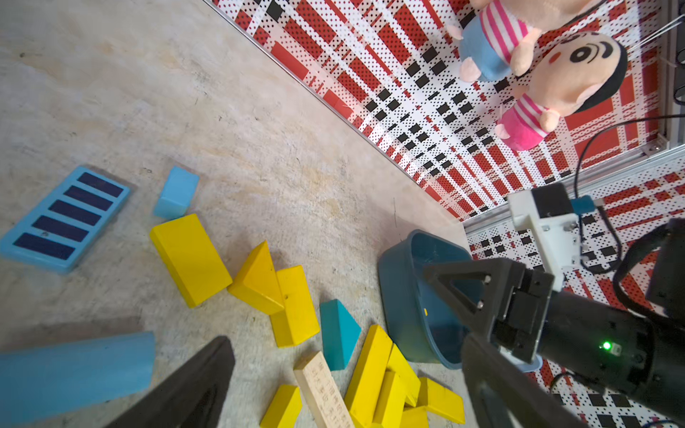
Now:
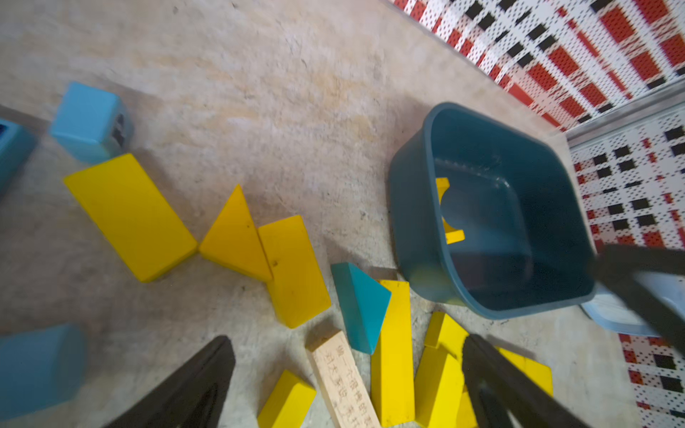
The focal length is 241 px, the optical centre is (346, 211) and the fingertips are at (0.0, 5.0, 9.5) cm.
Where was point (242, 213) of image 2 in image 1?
[267, 260]
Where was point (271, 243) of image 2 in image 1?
[284, 283]
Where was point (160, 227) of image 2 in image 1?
[210, 266]
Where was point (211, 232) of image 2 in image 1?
[249, 272]
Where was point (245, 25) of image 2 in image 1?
[262, 132]
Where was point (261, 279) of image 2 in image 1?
[268, 311]
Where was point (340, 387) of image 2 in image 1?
[323, 394]
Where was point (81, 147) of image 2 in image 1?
[170, 207]
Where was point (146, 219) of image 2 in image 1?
[202, 260]
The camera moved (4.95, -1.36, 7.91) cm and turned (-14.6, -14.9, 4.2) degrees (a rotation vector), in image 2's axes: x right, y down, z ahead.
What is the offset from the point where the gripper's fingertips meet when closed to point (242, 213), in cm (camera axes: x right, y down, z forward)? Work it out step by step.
Match in image 1: (267, 260)
Lens distortion: small
With the camera's turn undone = (267, 260) rotated by (14.6, 14.9, -4.2) degrees = (335, 200)
Shift in x = 335 - 242 = 93 px
Pixels from centre = 335 - 346 = -11 px
Depth = (focal length × move right - pixels from centre × move ahead) / shift = (241 × 4.95 - (-11) × 7.91) / 93 = (1192.95 - (-87.01)) / 93 = 1279.96 / 93 = 13.8 cm
Right of the camera = (x - centre x) × depth / focal length = (242 - 346) × 13.8 / 241 = -6.0 cm
Down from the camera = (y - centre y) × depth / focal length = (213 - 211) × 13.8 / 241 = 0.1 cm
From the fingertips = (right, down, depth) - fingertips = (-6.0, 0.1, 13.8) - (0.0, 5.0, 9.5) = (-6.0, -4.9, 4.3) cm
If I closed now, would that point be between the fingertips? no
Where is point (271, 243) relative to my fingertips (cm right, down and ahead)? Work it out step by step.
Match in image 1: (284, 283)
Lens distortion: small
With the camera's turn undone = (284, 283) rotated by (14.6, 14.9, -4.2) degrees = (352, 220)
Shift in x = 352 - 271 = 81 px
Pixels from centre = 352 - 346 = 6 px
Depth = (focal length × move right - pixels from centre × move ahead) / shift = (241 × 4.95 - 6 × 7.91) / 81 = (1192.95 - 47.46) / 81 = 1145.49 / 81 = 14.1 cm
Right of the camera = (x - centre x) × depth / focal length = (271 - 346) × 14.1 / 241 = -4.4 cm
Down from the camera = (y - centre y) × depth / focal length = (243 - 211) × 14.1 / 241 = 1.9 cm
From the fingertips = (right, down, depth) - fingertips = (-4.4, 1.9, 14.1) - (0.0, 5.0, 9.5) = (-4.4, -3.1, 4.6) cm
If I closed now, would that point be between the fingertips? no
